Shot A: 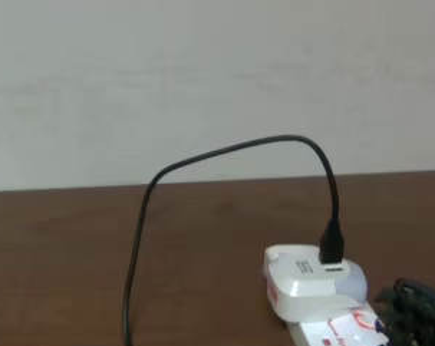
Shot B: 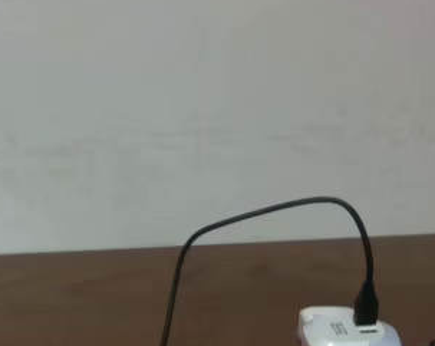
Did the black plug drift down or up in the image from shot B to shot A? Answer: up
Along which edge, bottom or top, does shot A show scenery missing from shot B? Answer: bottom
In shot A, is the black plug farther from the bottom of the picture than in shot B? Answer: yes
